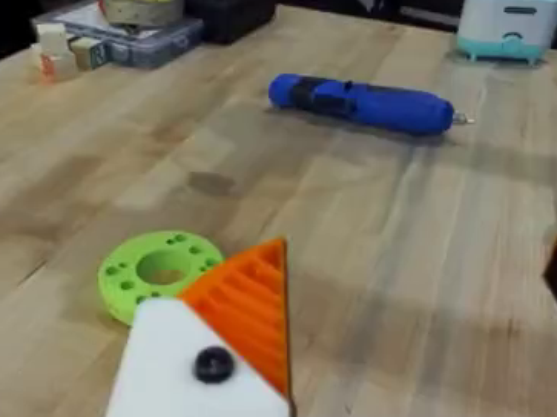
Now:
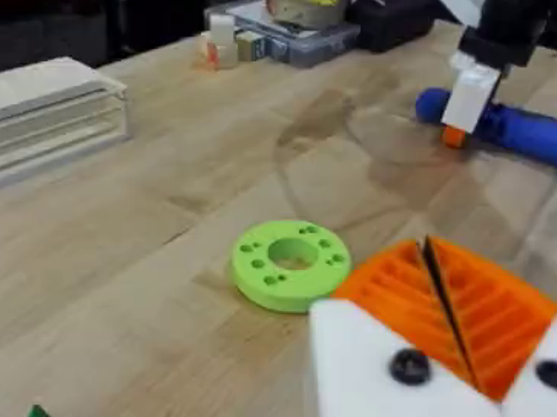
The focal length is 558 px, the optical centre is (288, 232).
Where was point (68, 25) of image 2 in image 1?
out of view
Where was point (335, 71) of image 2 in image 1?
[184, 68]
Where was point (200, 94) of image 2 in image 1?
[40, 111]
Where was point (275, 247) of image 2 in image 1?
[144, 264]
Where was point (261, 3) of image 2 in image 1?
[94, 7]
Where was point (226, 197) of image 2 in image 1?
[84, 218]
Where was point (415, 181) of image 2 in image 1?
[279, 170]
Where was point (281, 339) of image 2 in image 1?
hidden
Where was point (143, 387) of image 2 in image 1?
out of view
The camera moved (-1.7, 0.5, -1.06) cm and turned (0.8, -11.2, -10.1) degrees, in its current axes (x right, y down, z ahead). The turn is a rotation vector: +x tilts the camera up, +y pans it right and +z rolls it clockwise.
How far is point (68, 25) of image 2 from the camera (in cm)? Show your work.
In image 1: out of view, so can't triangulate
Estimated depth ≈ 324.4 cm
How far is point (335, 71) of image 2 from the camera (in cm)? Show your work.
In image 1: (184, 68)
Lens distortion: small
Without the rotation = (184, 68) rotated by (-0.8, 11.2, 10.1) degrees = (323, 72)
Disparity in x = 323 − 335 = -12 px
Pixels from centre = 323 − 288 = 35 px
Depth = (focal length × move right − pixels from centre × move ahead) ÷ disparity = (558 × (-1.7) − 35 × (-1.06)) ÷ (-12) = (-948.6 − (-37.1)) ÷ (-12) = -911.5 ÷ (-12) = 76.0 cm
